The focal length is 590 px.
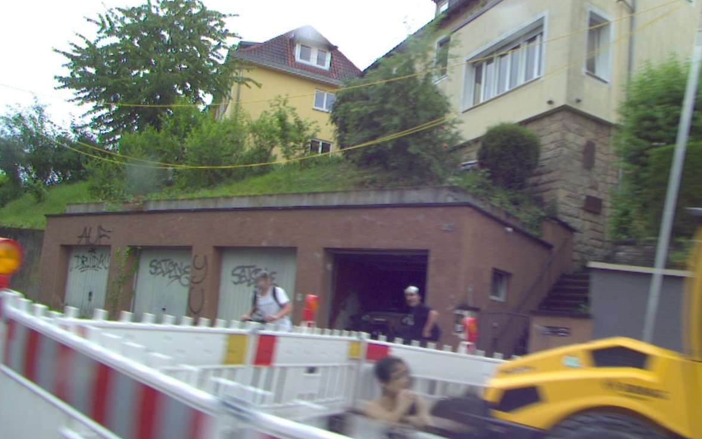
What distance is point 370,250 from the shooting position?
1102 centimetres

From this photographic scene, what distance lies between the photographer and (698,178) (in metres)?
8.23

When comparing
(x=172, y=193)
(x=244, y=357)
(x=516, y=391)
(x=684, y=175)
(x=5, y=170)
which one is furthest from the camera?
(x=5, y=170)

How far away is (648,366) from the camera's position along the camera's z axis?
4157 mm

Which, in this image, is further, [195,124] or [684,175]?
[195,124]

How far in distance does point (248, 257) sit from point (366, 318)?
2889mm

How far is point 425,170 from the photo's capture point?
1270cm

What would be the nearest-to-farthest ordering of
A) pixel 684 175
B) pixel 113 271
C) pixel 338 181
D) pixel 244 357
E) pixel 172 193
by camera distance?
pixel 244 357 → pixel 684 175 → pixel 338 181 → pixel 113 271 → pixel 172 193

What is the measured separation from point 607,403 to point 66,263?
15.4 m

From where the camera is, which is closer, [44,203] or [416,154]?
[416,154]

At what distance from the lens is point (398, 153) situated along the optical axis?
505 inches

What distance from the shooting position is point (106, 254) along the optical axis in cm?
1579

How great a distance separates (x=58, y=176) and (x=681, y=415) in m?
27.8

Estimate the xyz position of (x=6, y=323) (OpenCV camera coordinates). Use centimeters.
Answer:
(-192, 58, 357)

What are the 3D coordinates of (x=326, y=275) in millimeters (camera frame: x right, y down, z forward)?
(-454, 1042, 11362)

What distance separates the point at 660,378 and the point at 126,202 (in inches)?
563

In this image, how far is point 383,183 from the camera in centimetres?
1266

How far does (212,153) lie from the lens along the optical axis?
648 inches

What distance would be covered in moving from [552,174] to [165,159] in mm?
12078

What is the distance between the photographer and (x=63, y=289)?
16372 millimetres

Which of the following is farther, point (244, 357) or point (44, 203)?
point (44, 203)

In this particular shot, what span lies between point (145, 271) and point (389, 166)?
627 centimetres

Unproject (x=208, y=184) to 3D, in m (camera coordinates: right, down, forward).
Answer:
(-3.83, -0.89, 17.05)
